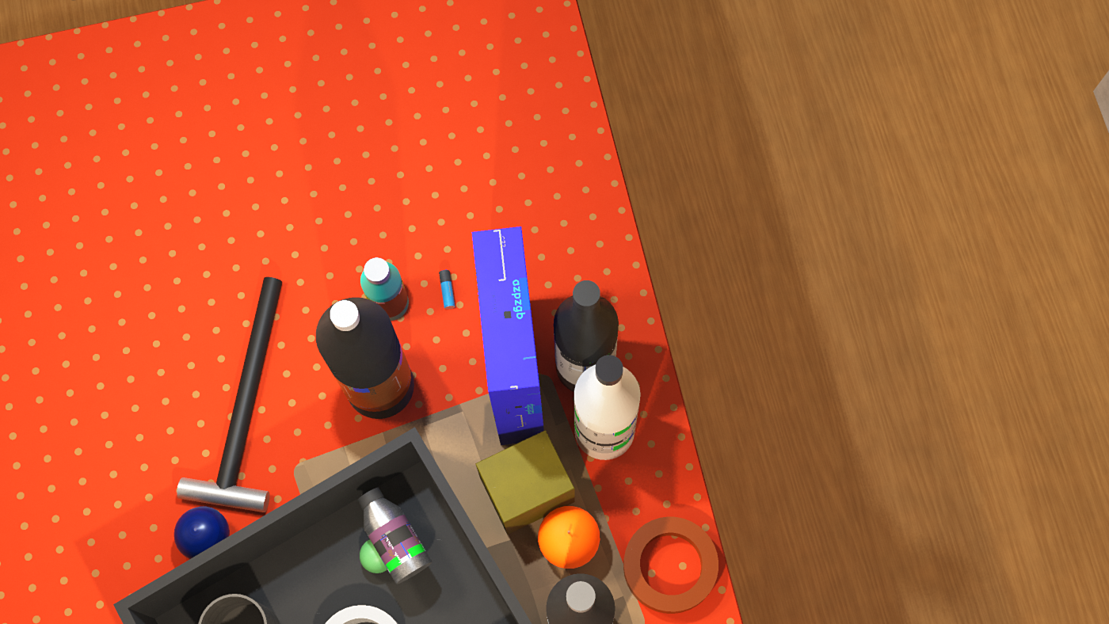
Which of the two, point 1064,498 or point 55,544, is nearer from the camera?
point 55,544

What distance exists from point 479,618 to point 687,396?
104.1 centimetres

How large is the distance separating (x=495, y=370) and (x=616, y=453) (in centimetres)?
28.7

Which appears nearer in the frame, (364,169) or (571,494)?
(571,494)

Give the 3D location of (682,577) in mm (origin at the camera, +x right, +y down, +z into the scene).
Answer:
(157, 326, 1859)

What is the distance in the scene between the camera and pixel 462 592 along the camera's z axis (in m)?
1.85

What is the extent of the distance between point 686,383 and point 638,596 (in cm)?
101.6

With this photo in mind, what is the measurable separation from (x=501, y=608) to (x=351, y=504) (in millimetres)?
229

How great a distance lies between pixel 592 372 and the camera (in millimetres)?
1715

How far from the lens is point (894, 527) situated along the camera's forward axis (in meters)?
2.73

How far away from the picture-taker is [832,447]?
2.77 m

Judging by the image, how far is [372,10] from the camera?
6.878 feet

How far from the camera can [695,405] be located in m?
2.80

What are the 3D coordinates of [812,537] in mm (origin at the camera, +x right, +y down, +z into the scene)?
(464, 406, 2724)

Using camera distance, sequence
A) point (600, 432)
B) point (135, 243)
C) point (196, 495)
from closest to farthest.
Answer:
point (600, 432) → point (196, 495) → point (135, 243)

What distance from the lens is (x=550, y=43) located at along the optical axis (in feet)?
6.82

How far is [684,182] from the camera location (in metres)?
2.93
